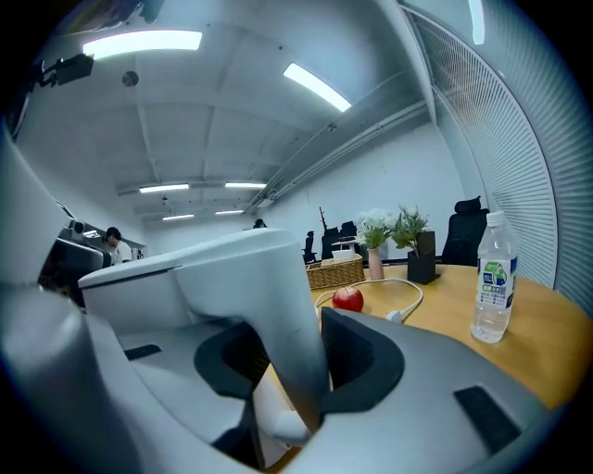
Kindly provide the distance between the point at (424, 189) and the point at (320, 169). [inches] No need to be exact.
103 in
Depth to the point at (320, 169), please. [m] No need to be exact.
3.68 m
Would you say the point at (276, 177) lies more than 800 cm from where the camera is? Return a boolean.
false
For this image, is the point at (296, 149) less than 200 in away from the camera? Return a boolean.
true
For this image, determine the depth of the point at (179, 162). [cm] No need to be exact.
285 cm
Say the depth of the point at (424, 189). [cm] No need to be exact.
203 cm
